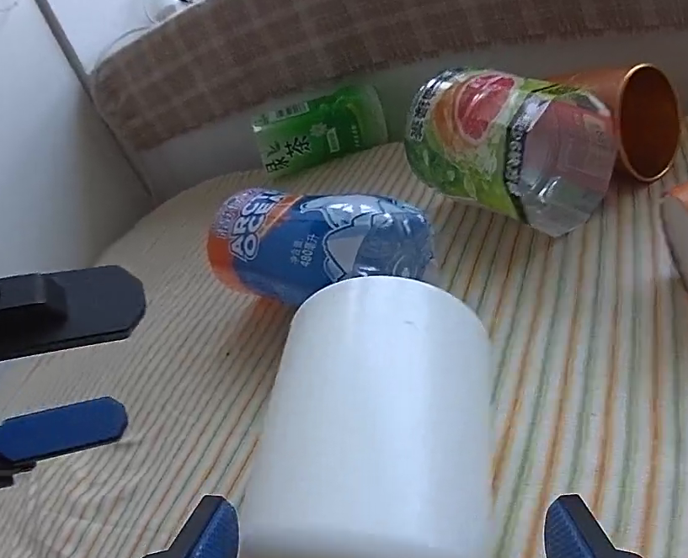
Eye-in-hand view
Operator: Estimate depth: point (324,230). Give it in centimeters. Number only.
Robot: 22.4
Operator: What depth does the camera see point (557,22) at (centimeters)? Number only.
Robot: 35.8
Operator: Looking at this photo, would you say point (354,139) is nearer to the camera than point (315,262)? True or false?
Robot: false
